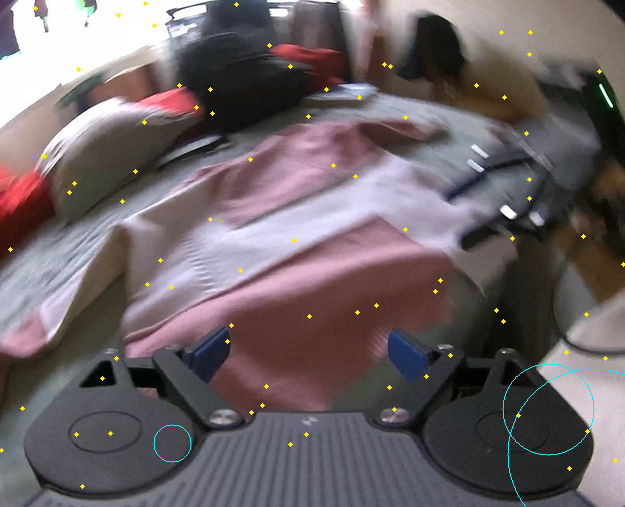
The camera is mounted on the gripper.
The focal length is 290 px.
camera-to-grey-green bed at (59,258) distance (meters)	0.42
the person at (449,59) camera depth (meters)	1.09
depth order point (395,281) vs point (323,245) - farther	point (323,245)
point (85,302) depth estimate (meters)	0.28
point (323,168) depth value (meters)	0.43
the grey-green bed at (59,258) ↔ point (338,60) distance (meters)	1.19
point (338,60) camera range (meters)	1.00
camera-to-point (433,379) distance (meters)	0.08
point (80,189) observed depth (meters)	0.54
